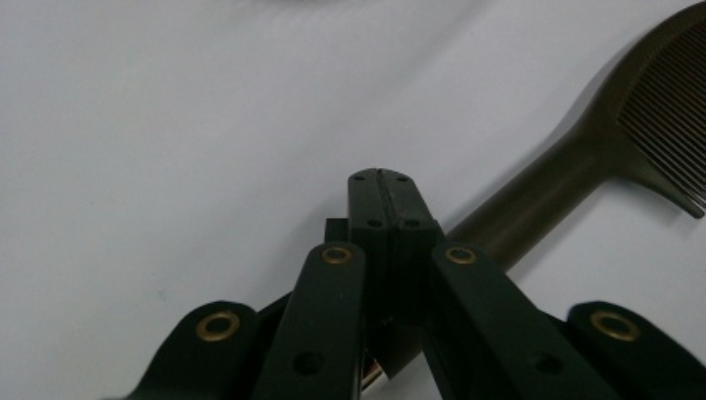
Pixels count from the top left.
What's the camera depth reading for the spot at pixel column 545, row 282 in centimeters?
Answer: 10.9
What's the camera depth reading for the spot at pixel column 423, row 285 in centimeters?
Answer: 7.9
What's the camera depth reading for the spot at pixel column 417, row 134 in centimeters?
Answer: 13.0
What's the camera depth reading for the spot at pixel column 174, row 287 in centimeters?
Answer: 11.1
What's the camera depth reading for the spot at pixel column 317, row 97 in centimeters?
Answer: 13.7
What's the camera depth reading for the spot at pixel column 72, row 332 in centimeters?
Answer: 10.6
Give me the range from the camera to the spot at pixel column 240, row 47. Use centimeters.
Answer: 14.8
